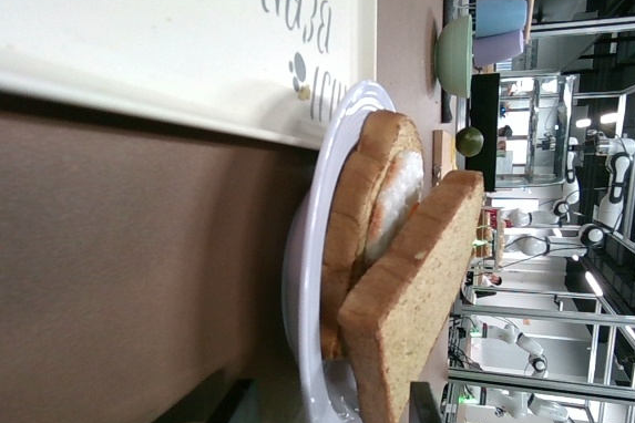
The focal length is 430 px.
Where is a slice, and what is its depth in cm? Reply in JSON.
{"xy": [392, 315], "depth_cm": 18.4}
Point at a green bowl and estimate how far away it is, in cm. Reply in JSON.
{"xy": [454, 44], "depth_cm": 70.0}
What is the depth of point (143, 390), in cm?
12.4
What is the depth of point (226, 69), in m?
0.15
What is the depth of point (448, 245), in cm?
22.8
